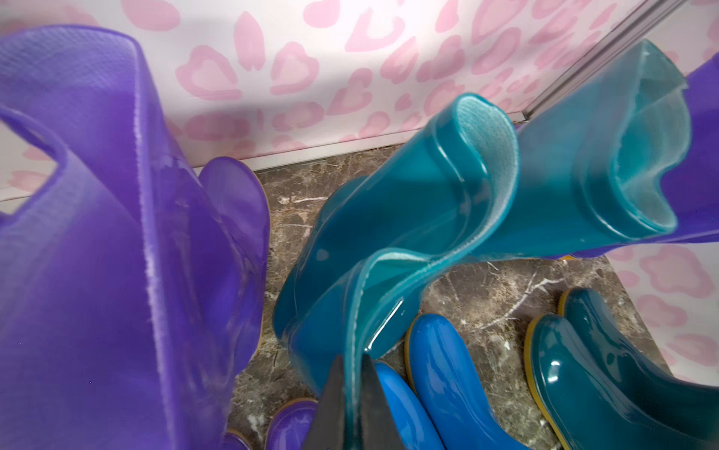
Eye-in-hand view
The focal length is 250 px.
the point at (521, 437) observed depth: 34.6cm.
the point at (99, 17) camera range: 19.2cm.
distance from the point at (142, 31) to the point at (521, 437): 60.5cm.
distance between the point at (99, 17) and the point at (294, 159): 23.4cm.
